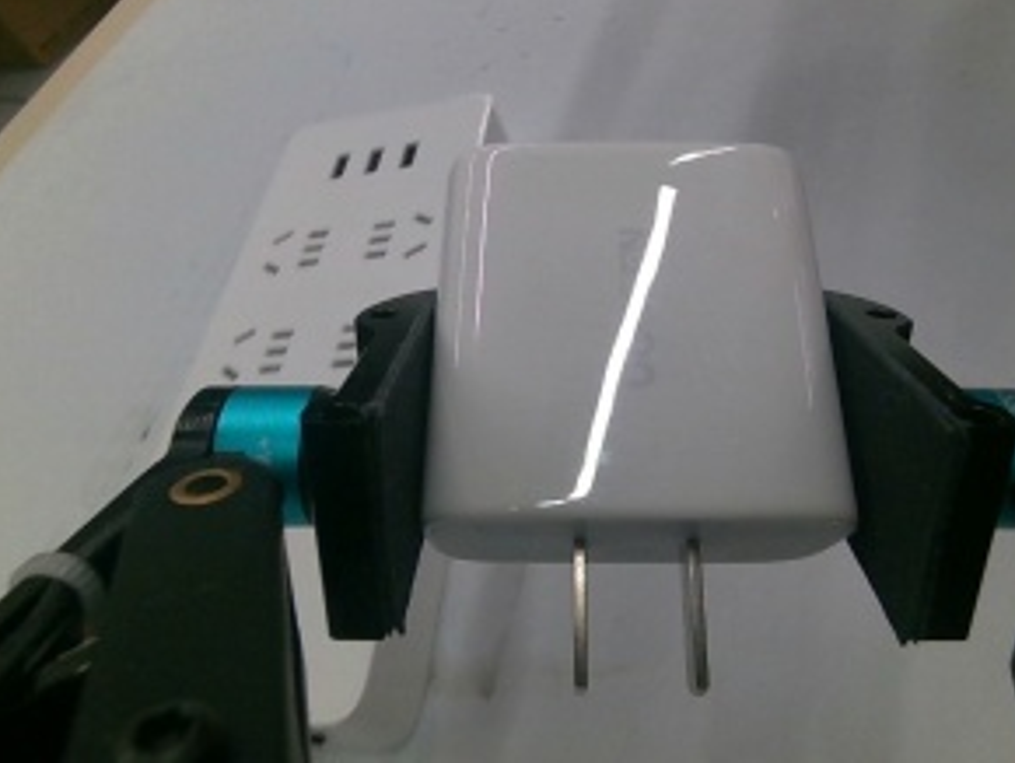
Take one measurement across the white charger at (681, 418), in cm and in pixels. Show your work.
Physical span ≈ 4.8 cm
Opposite edges: (432, 418), (838, 418)
Span in the image = 838 - 432 = 406 px
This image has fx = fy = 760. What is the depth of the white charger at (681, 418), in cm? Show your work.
Depth = focal length · physical span / span in the image = 760 · 4.8 / 406 = 9.0 cm
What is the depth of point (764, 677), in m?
0.169
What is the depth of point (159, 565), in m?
0.060
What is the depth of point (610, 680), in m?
0.178
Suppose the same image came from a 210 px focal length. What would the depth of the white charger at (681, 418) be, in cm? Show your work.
Depth = focal length · physical span / span in the image = 210 · 4.8 / 406 = 2.5 cm
